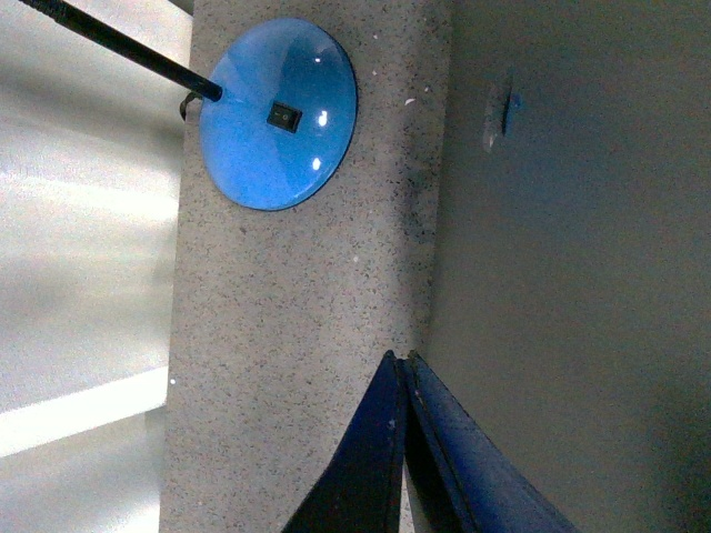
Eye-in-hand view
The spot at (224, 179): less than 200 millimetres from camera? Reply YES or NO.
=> NO
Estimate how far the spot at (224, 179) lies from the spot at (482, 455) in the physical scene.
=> about 310 millimetres
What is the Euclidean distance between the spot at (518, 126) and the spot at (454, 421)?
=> about 212 millimetres
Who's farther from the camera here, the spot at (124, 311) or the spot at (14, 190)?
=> the spot at (124, 311)
